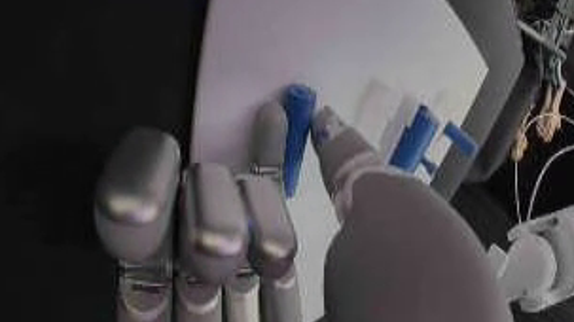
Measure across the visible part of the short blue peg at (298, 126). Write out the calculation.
Actual span ≈ 4.8 cm
Edges: (298, 84), (298, 182)
Apparent span = 182 - 84 = 98 px
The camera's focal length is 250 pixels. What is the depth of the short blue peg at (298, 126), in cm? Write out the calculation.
Depth = focal length * actual span / apparent span = 250 * 4.8 / 98 = 12.2 cm
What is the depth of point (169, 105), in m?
0.092
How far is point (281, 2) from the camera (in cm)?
9.1
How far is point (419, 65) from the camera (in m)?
0.171
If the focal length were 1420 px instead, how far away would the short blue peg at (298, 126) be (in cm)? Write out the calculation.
Depth = focal length * actual span / apparent span = 1420 * 4.8 / 98 = 69.6 cm
